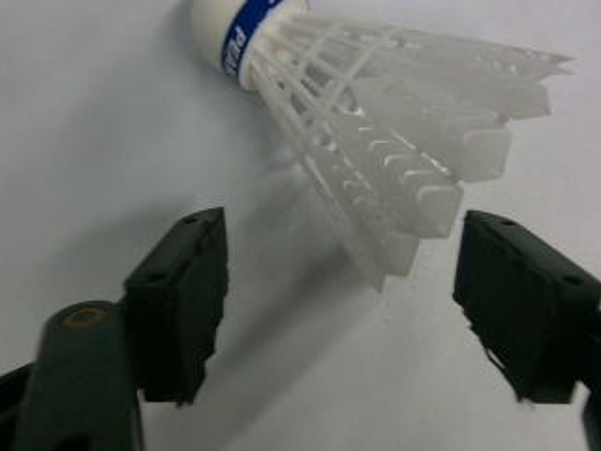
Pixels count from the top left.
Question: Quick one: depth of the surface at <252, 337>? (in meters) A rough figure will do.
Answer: about 0.12 metres

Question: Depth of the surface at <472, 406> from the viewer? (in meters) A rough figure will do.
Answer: about 0.14 metres

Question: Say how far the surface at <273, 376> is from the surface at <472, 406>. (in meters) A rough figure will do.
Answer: about 0.07 metres

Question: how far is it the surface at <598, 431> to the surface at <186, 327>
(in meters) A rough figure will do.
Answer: about 0.07 metres

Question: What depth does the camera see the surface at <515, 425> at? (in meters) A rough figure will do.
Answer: about 0.14 metres

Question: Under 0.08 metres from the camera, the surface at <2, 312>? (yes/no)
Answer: no

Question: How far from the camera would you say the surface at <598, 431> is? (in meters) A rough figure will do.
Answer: about 0.06 metres

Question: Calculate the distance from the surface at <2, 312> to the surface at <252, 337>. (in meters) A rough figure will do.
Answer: about 0.07 metres

